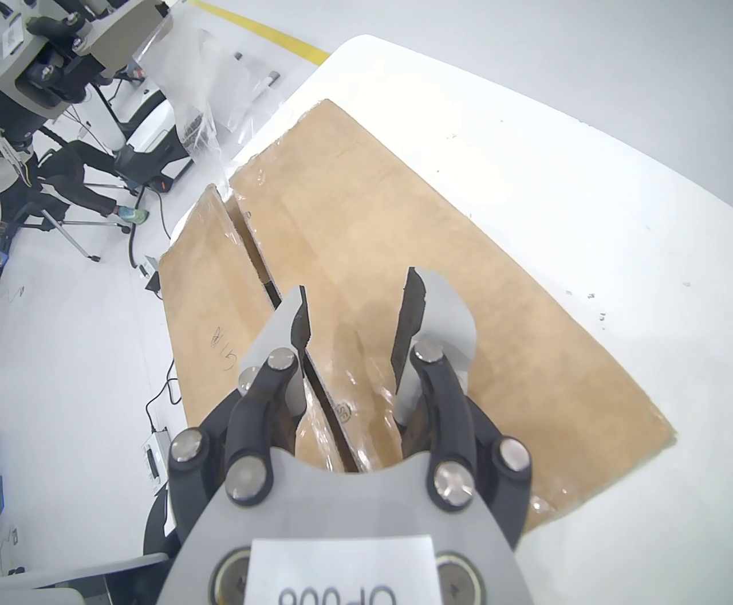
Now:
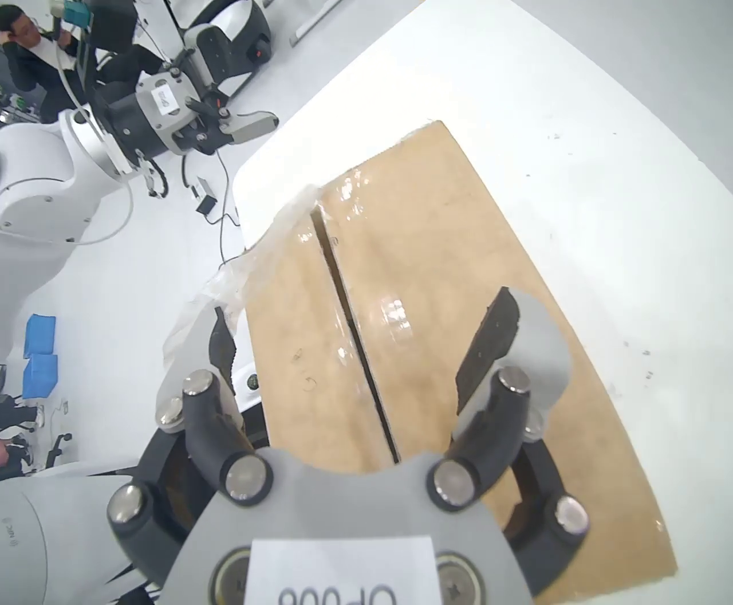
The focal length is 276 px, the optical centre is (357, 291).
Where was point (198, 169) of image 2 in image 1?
[145, 247]
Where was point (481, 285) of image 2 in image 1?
[394, 229]
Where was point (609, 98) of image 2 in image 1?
[492, 96]
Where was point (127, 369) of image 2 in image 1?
[76, 481]
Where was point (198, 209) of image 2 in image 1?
[147, 287]
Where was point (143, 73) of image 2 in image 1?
[85, 166]
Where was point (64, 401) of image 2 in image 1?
[13, 529]
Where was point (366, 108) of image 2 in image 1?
hidden
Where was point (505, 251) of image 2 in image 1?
[408, 193]
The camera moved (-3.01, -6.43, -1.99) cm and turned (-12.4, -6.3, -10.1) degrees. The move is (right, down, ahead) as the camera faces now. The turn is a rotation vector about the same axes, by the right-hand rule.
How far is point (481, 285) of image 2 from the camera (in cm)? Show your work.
In image 1: (394, 229)
Lens distortion: small
With the camera's turn undone = (394, 229) rotated by (12.4, 6.3, 10.1) degrees = (447, 171)
Parallax in y = 171 - 285 = -114 px
Pixels from centre = 171 - 291 = -120 px
Depth = (focal length * move down - pixels from centre * move ahead) / parallax = (276 * (-6.43) - (-120) * (-1.99)) / (-114) = (-1774.68 - 238.8) / (-114) = -2013.48 / (-114) = 17.7 cm
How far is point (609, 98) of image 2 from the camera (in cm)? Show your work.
In image 1: (492, 96)
Lens distortion: too large to triangulate
Depth by eye: about 28.7 cm
